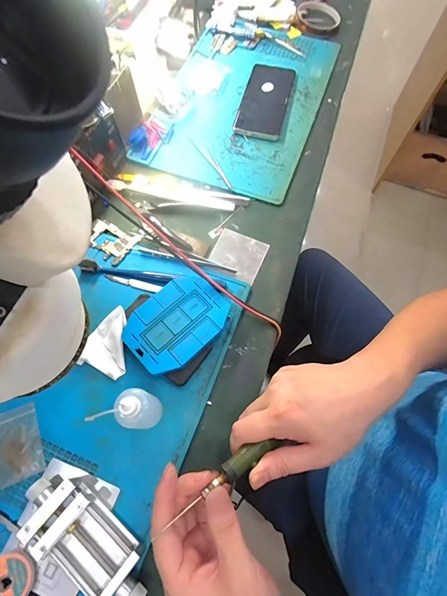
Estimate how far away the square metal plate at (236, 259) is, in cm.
43.2
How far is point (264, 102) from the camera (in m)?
0.526
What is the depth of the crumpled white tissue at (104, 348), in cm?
37.5
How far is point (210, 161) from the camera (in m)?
0.485
